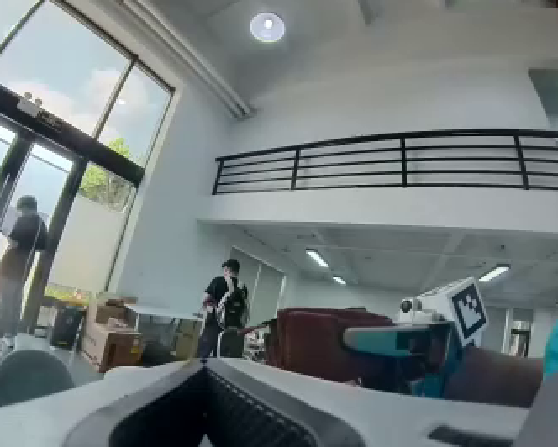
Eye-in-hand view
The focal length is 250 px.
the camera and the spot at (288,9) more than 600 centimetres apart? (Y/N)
N.
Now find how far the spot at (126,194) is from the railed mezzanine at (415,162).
Roughly 385 centimetres.
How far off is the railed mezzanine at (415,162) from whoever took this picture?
Roughly 308 centimetres.
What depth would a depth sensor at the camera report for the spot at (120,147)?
Roughly 308 centimetres.
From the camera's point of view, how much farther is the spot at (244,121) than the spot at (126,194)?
Roughly 135 centimetres.
